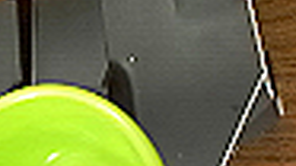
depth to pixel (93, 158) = 16.0cm.
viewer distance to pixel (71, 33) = 56.0cm.
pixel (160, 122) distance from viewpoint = 45.2cm.
